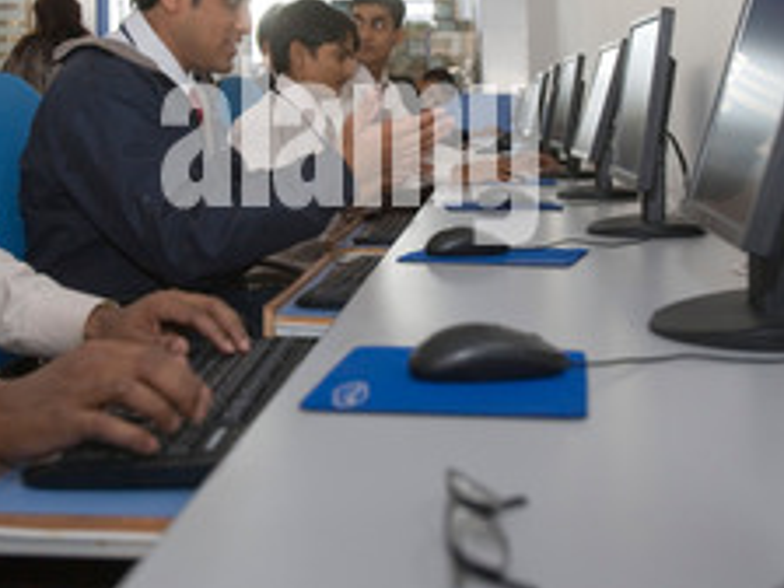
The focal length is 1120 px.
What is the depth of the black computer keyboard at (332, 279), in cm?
176.4
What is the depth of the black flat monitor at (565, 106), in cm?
360.4
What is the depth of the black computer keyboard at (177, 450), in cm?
90.9
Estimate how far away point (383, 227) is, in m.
2.529
